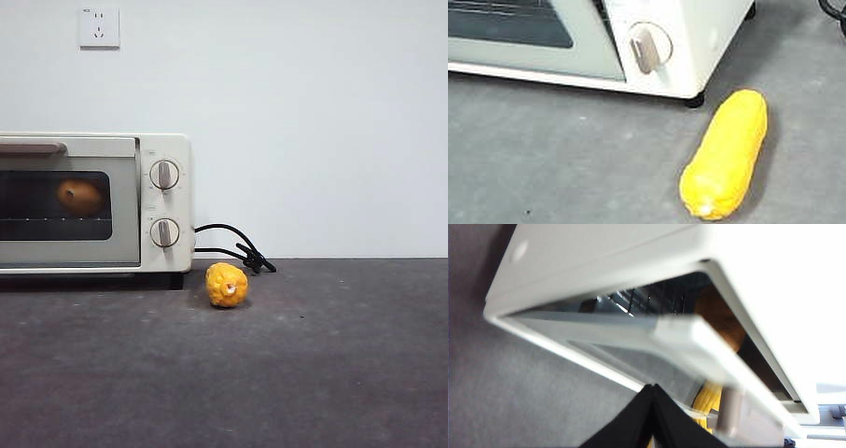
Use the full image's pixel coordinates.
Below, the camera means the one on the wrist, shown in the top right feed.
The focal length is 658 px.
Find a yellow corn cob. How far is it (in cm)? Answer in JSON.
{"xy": [726, 152], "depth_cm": 46.6}
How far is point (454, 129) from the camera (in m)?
0.59
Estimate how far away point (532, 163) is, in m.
0.55
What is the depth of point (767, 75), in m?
0.58
